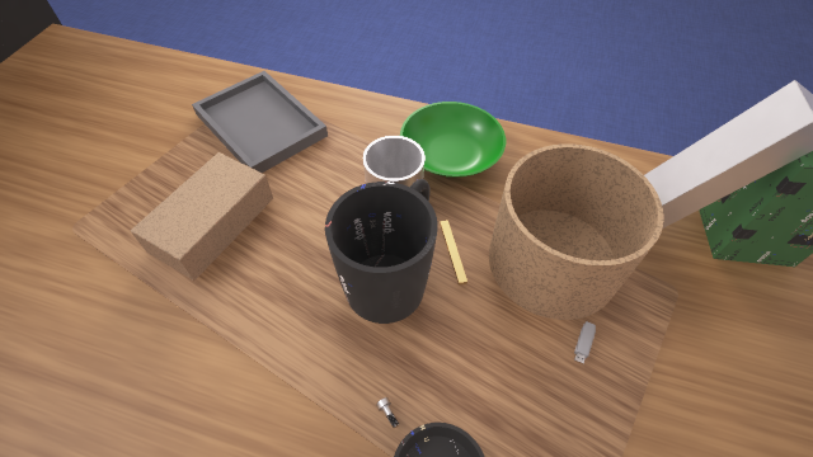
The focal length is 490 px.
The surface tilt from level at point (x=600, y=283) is 89 deg.
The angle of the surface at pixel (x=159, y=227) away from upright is 90 deg.
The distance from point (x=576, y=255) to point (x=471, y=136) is 18.4 centimetres.
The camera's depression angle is 54 deg.
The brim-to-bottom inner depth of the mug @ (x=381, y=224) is 9.4 centimetres.
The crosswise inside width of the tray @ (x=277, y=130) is 8.6 centimetres.
